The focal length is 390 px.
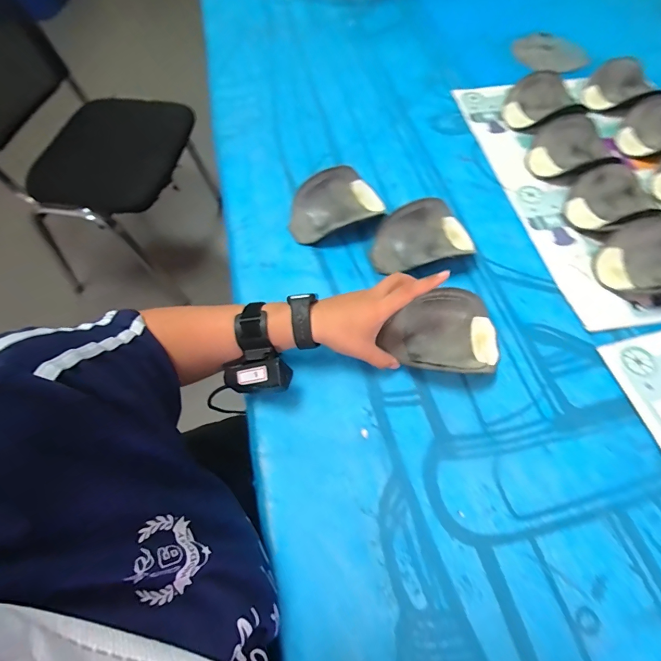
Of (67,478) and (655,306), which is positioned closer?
(67,478)

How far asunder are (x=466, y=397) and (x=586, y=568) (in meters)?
0.192

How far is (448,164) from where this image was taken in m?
0.668

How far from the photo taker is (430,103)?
756 mm

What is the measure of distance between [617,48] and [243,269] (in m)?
1.010

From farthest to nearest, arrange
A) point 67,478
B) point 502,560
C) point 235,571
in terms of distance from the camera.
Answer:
point 502,560
point 235,571
point 67,478

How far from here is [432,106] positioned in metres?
0.751

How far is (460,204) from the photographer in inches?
24.26

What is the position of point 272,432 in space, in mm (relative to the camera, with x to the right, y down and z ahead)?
(-65, 115, 438)

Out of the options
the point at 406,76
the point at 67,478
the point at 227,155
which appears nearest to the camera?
the point at 67,478

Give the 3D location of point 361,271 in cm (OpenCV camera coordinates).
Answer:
(4.5, -8.3, 55.1)

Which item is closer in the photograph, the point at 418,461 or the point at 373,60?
the point at 418,461

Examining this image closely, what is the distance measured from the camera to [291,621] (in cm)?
35.1

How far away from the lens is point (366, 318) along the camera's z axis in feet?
1.349

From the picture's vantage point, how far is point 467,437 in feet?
1.419

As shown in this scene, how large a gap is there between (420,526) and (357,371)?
6.90 inches

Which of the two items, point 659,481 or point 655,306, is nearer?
point 659,481

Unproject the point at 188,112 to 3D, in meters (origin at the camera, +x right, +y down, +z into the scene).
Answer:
(-0.469, -0.720, 1.282)

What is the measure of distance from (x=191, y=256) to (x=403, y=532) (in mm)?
1422

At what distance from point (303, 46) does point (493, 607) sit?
104.5cm

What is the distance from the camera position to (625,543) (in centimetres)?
38.5

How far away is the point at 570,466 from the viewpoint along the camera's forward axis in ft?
1.377

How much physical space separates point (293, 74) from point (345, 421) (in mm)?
747
